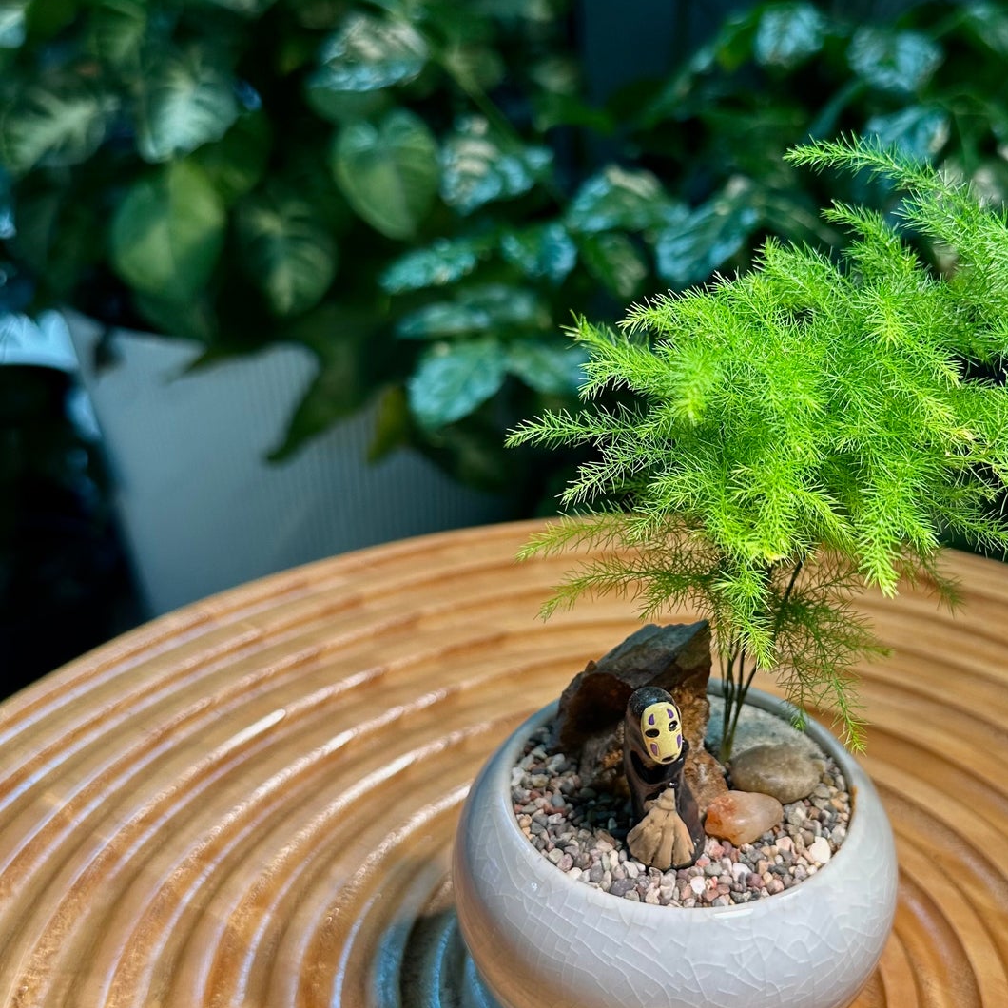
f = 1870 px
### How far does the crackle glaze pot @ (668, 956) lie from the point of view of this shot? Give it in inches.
That's 17.7in.

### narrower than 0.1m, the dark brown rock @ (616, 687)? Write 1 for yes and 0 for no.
1

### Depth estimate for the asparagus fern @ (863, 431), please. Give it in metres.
Roughly 0.445m from the viewpoint.

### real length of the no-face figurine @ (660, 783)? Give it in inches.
I'd guess 1.8in.

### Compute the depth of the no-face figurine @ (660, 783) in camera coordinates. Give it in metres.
Maybe 0.466m.

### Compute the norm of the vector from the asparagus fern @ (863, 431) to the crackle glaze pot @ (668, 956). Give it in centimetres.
The distance is about 13.5cm.

